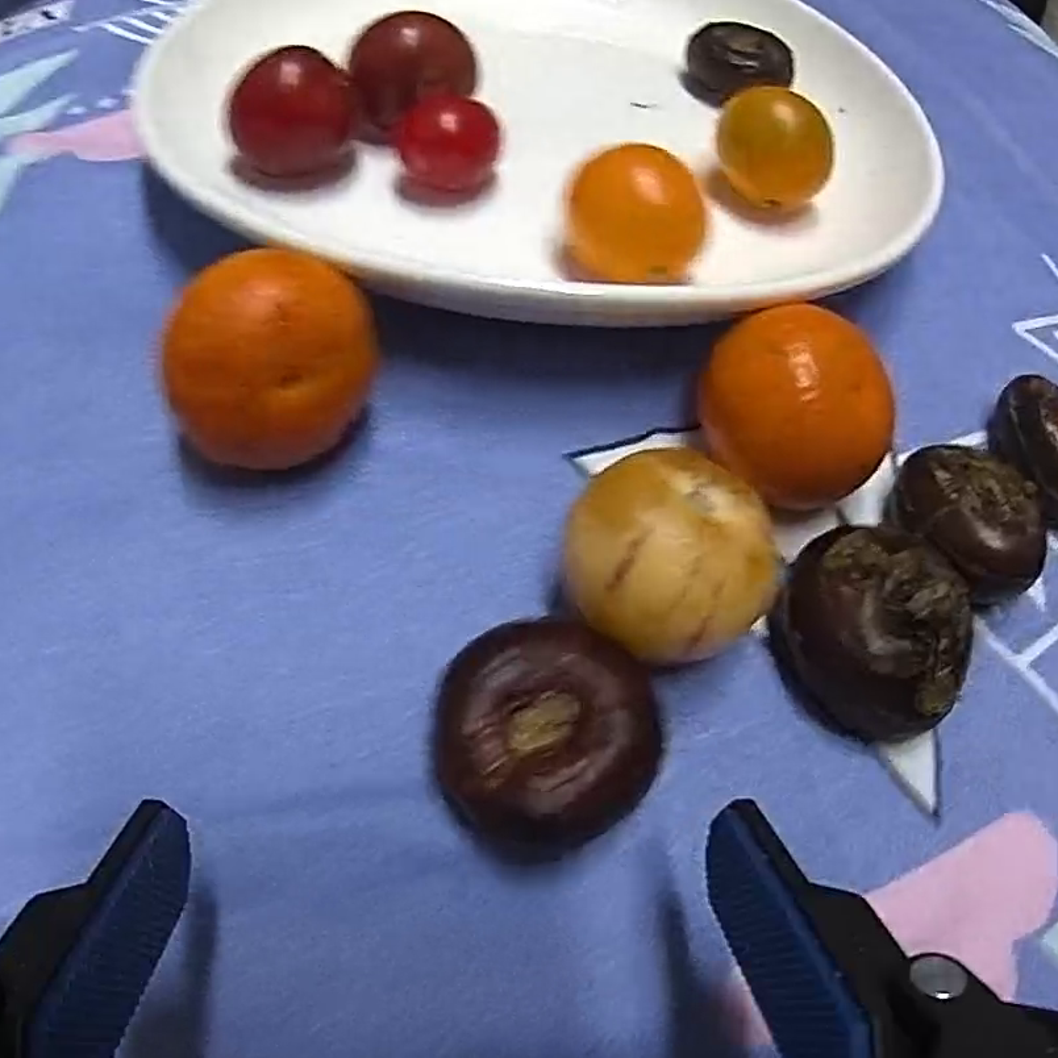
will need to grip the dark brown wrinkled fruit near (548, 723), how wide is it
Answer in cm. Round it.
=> 4 cm
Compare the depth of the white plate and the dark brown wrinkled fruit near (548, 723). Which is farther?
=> the white plate
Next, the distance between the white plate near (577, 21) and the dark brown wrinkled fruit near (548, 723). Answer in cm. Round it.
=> 28 cm
